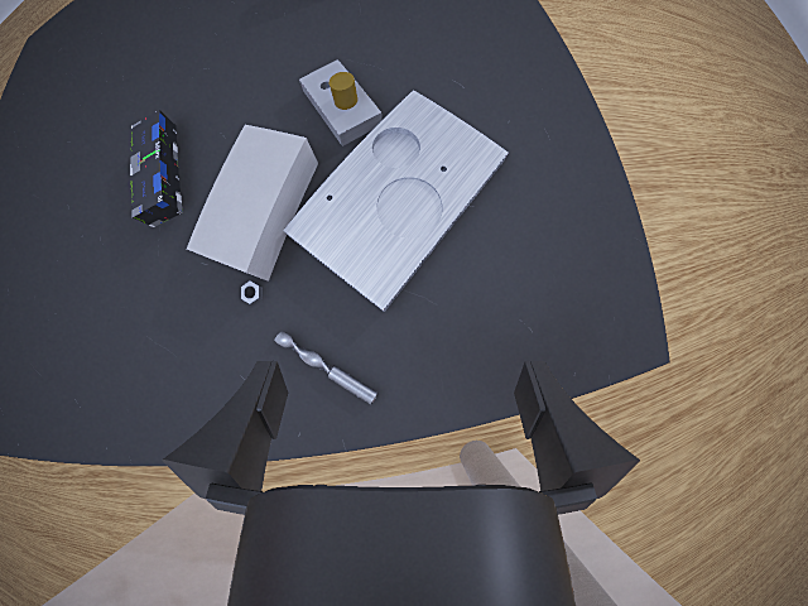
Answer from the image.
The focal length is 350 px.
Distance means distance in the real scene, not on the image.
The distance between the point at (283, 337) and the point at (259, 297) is 38 mm.
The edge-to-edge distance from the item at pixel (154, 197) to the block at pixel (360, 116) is 140 mm.
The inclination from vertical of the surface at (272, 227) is 1 deg.
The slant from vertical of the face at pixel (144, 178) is 90 deg.
